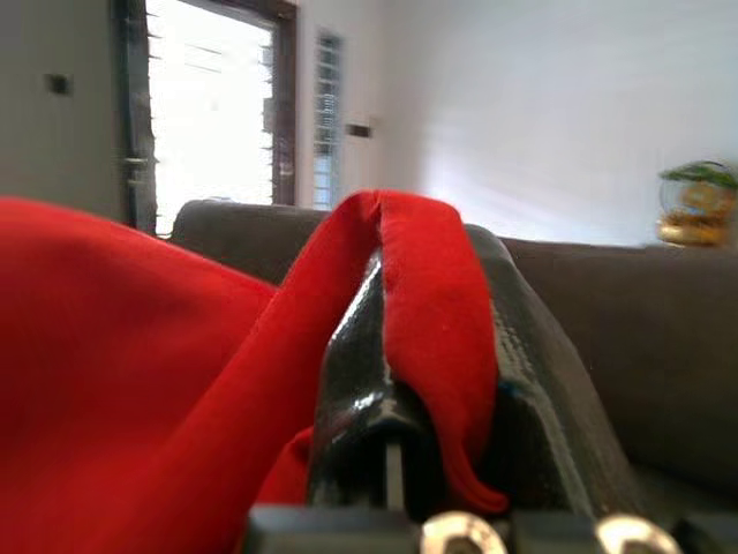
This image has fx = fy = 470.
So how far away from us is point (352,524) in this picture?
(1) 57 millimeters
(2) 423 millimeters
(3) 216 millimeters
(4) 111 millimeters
(1) 57 millimeters
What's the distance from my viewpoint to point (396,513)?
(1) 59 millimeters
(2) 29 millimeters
(1) 59 millimeters
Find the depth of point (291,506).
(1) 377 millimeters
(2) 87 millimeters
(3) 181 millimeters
(2) 87 millimeters
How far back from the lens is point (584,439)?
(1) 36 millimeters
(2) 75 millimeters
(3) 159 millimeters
(2) 75 millimeters
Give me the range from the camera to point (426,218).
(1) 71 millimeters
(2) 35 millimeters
(1) 71 millimeters
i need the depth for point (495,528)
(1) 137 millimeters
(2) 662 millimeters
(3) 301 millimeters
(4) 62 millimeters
(4) 62 millimeters
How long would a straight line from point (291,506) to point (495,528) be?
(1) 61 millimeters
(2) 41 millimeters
(2) 41 millimeters
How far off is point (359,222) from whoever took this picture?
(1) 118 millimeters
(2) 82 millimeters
(2) 82 millimeters
